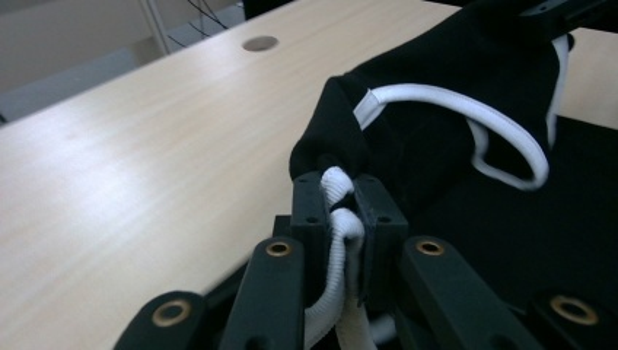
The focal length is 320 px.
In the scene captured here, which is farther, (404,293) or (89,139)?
(89,139)

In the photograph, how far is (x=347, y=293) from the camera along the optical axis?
0.291 feet

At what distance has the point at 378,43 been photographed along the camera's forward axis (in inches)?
16.41

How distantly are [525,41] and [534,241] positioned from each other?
125 mm

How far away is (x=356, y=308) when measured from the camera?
0.088m

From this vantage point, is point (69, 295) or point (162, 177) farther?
point (162, 177)

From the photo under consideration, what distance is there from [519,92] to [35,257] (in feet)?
1.142

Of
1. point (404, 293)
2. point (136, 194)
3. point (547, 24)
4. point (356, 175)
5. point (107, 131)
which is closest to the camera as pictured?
point (404, 293)

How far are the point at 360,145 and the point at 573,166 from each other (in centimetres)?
21.0

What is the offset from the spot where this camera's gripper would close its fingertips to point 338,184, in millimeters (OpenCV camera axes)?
(5, 8, 0)

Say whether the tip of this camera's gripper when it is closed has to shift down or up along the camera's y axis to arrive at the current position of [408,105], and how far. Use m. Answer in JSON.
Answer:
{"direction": "up", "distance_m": 0.037}

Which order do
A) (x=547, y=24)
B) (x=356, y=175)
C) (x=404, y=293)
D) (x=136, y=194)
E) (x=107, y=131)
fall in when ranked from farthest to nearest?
(x=107, y=131), (x=136, y=194), (x=547, y=24), (x=356, y=175), (x=404, y=293)

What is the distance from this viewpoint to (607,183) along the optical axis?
0.229 metres

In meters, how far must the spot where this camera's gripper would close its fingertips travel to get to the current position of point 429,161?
0.118

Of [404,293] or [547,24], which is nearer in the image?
[404,293]

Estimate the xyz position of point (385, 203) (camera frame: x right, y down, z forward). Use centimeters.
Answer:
(2.1, 0.8, 8.8)

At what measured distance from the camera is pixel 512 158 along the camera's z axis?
0.222 metres

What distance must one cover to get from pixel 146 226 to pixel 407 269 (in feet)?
0.704

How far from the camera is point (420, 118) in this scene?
19.6 cm

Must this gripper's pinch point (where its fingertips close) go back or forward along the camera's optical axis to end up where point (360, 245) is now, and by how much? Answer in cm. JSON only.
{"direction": "back", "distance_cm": 2.1}

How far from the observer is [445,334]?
5.1cm

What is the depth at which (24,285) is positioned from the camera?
204 millimetres

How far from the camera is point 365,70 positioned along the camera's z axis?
0.616 feet

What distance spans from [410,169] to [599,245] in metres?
0.127

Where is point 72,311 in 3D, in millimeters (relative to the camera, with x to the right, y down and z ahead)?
(-143, 82, 189)

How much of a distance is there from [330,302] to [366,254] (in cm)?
1.6

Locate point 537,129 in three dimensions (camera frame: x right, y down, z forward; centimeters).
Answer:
(15.3, -3.1, 21.1)
